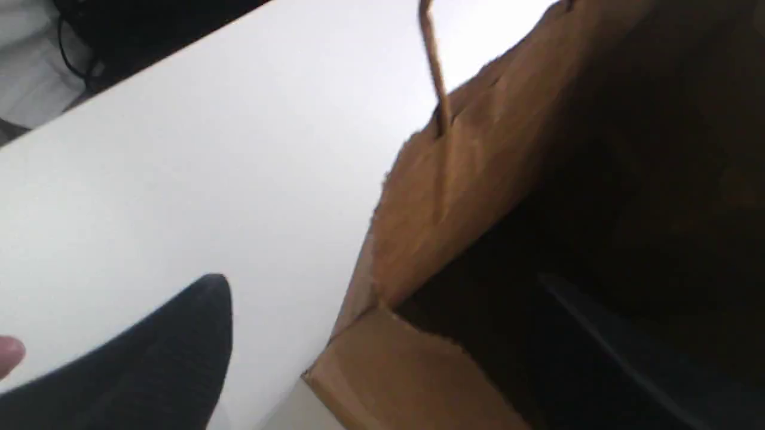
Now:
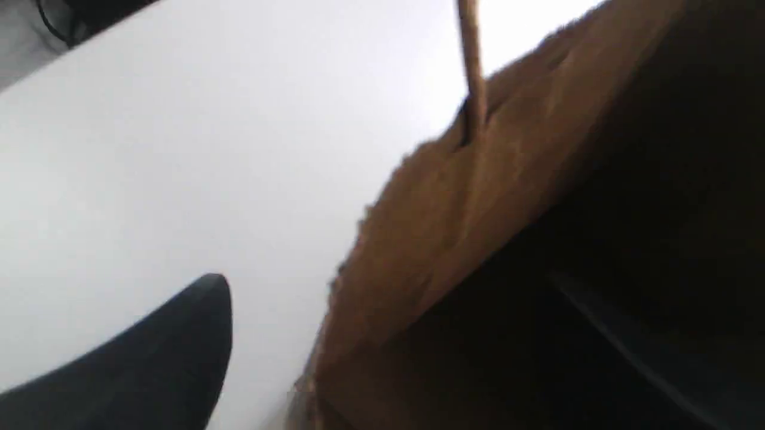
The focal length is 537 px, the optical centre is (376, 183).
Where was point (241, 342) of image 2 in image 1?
[247, 343]
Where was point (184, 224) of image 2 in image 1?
[198, 238]
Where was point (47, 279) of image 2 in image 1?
[76, 287]
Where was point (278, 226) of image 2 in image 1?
[281, 240]
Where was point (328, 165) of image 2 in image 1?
[325, 186]
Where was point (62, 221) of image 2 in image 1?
[90, 236]
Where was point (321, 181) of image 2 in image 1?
[319, 200]
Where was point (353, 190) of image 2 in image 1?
[348, 207]
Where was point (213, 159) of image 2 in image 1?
[223, 181]
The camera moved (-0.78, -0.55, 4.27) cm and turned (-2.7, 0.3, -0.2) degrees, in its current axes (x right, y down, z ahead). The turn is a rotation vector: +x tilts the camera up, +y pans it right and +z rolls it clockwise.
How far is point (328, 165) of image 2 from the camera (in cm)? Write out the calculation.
Same point in image 1: (325, 186)
Lens distortion: small
Corrected for the turn = (325, 186) rotated by (2.7, -0.3, 0.2) degrees = (322, 160)
Parallax in x = 322 - 328 = -6 px, too small to triangulate
Depth ≈ 36.0 cm
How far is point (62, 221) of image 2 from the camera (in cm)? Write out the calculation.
Same point in image 1: (90, 236)
Lens distortion: small
Corrected for the turn = (90, 236) rotated by (2.7, -0.3, 0.2) degrees = (87, 210)
Parallax in x = 87 - 62 = 25 px
Pixels from centre = 87 - 376 = -289 px
Depth = (focal length · move right - pixels from centre · move ahead) / parallax = (537 · (-0.78) - (-289) · 4.27) / 25 = (-418.86 - (-1234.03)) / 25 = 815.17 / 25 = 32.6 cm
